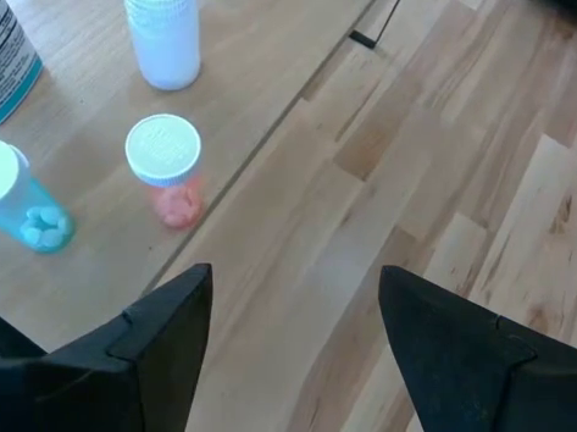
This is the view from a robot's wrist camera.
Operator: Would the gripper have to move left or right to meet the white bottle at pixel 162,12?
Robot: The white bottle at pixel 162,12? left.
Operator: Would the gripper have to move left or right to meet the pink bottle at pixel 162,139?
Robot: The pink bottle at pixel 162,139? left.
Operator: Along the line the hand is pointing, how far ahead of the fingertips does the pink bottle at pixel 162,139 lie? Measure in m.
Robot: Roughly 0.045 meters ahead of the tips.
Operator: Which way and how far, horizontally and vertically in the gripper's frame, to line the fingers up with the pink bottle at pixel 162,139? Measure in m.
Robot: The sideways and vertical offset from the gripper's axis to the pink bottle at pixel 162,139 is 0.048 meters to the left and 0.033 meters up.
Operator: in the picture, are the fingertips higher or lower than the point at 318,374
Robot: In the picture, the fingertips appear higher than the point at 318,374.
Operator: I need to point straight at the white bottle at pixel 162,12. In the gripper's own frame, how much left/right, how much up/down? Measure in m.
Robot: It's 0.057 meters to the left and 0.080 meters up in the gripper's frame.
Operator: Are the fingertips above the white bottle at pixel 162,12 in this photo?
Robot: No.
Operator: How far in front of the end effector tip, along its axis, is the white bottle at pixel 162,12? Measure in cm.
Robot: Looks like 9.6 centimeters.
